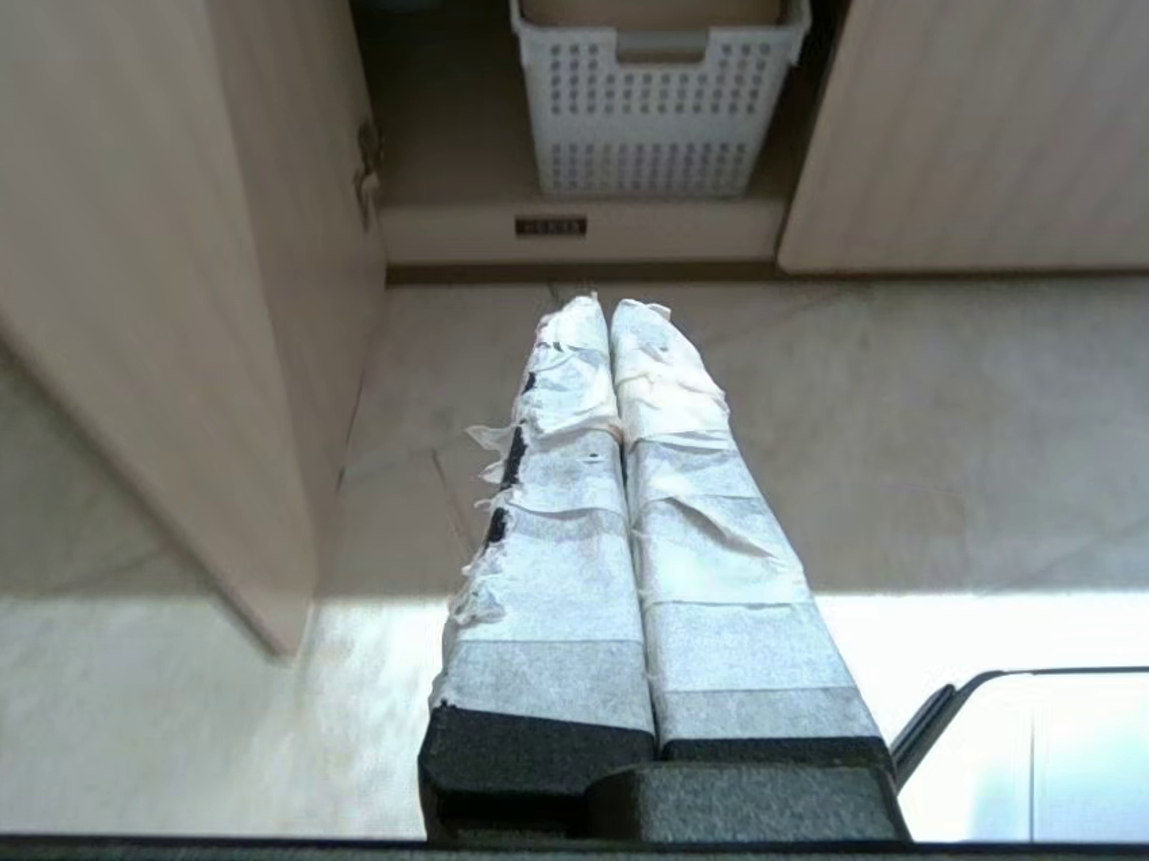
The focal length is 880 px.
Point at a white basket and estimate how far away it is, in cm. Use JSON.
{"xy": [649, 129], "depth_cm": 84.9}
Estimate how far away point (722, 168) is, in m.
0.89
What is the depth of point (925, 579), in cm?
76.5
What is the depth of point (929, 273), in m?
0.96
